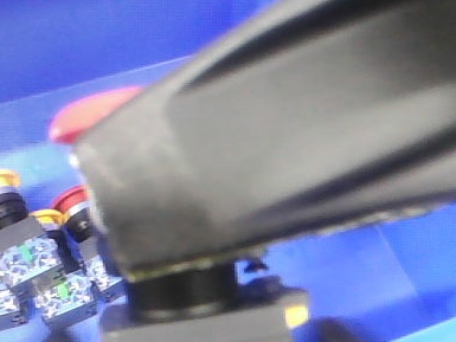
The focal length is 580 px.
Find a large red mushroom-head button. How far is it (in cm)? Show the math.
Position in the image: (78, 116)
Opposite edges: (50, 138), (116, 89)
Size in pixels = √((116 − 50)² + (138 − 89)²) = 82 px
Actual size ≈ 1.5 cm
Distance from the camera = focal length × actual size ÷ size in pixels = 580 × 1.5 ÷ 82 = 10.6 cm
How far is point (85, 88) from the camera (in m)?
0.477
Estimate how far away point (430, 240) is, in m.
0.374
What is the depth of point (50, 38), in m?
0.427
